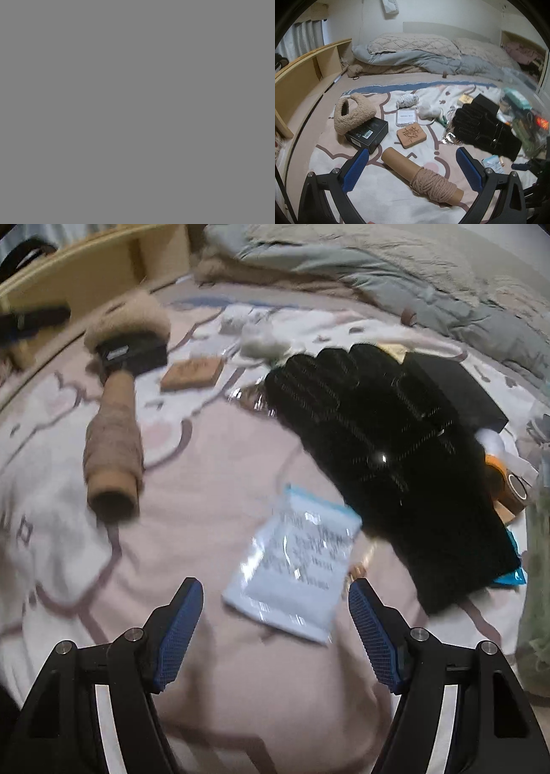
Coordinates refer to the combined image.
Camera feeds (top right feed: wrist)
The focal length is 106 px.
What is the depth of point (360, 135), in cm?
25.1
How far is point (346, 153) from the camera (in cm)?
24.4
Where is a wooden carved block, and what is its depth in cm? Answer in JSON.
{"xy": [411, 134], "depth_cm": 30.5}
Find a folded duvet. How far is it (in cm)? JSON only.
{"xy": [421, 55], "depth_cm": 61.5}
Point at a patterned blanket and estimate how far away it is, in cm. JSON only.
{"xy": [412, 203], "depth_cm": 17.0}
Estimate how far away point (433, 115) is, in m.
0.340
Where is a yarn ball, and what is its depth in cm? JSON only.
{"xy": [407, 100], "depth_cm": 38.4}
